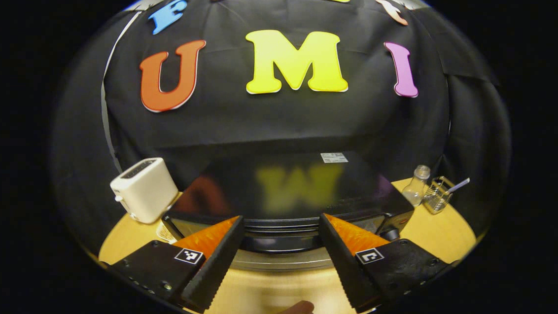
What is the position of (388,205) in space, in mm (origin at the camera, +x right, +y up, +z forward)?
(123, -64, 140)

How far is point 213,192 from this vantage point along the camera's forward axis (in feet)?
0.633

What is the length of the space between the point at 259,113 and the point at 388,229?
0.447 m

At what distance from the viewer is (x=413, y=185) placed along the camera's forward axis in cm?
22.4

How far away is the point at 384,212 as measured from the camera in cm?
13.2

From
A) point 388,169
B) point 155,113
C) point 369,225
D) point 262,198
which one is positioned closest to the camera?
point 369,225

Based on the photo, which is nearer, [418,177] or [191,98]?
[418,177]

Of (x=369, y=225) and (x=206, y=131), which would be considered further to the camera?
(x=206, y=131)

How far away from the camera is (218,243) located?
0.091 metres

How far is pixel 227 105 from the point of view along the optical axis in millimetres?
441

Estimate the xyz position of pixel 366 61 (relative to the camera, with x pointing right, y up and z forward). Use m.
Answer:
(0.307, 0.380, 0.390)

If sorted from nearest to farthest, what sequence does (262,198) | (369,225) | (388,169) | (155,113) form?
(369,225) < (262,198) < (155,113) < (388,169)

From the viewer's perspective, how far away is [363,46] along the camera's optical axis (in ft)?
1.218

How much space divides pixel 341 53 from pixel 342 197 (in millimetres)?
518

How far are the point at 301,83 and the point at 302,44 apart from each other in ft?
0.547

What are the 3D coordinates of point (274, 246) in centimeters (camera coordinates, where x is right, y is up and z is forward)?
(-0.5, -10.1, 13.3)

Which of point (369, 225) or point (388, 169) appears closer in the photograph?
point (369, 225)

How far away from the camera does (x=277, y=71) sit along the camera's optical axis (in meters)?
0.415

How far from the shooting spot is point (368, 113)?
0.454 m

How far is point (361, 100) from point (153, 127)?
0.745m

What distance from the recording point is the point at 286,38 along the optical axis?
0.376m

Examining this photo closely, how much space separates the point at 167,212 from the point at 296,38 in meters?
0.604

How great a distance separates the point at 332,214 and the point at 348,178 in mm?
87
